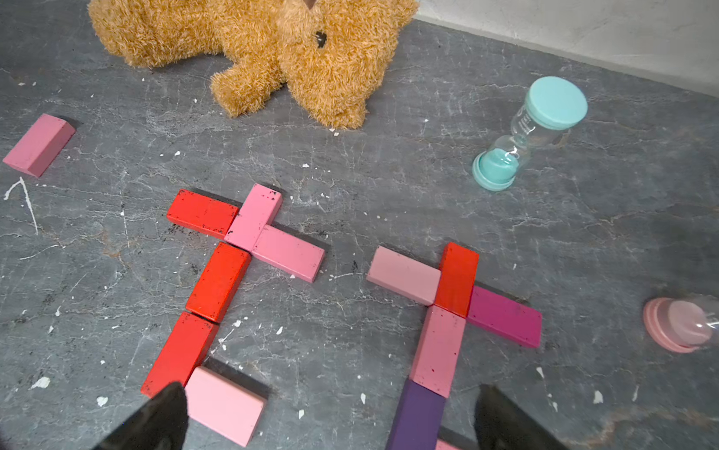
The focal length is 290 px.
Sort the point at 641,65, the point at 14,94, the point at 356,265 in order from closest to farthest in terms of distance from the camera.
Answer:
the point at 356,265 < the point at 14,94 < the point at 641,65

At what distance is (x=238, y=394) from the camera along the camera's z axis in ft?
0.690

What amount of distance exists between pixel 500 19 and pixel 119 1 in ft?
1.494

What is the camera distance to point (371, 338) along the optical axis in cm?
25.1

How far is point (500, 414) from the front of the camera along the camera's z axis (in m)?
0.084

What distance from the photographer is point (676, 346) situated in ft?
0.890

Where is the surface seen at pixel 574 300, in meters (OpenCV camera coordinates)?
(0.197, 0.066, 0.286)

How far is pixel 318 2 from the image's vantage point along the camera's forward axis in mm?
253

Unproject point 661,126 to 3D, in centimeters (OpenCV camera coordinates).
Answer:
(35.6, -10.8, 38.1)

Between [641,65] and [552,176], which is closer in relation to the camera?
[552,176]

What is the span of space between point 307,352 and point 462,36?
1.359ft

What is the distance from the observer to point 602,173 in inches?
13.62

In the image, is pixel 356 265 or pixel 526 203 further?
pixel 526 203

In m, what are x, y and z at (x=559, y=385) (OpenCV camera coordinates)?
(0.165, 0.125, 0.257)

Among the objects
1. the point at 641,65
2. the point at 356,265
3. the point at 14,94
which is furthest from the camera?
the point at 641,65

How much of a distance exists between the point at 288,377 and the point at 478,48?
42.9 cm

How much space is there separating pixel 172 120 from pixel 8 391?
0.263 m

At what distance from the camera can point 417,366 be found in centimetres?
23.4

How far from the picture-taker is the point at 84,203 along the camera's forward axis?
264 mm

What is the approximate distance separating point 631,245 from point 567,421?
0.585ft

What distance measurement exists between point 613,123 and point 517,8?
184 mm

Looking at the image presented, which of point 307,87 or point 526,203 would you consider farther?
point 526,203

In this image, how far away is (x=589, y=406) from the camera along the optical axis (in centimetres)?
25.3
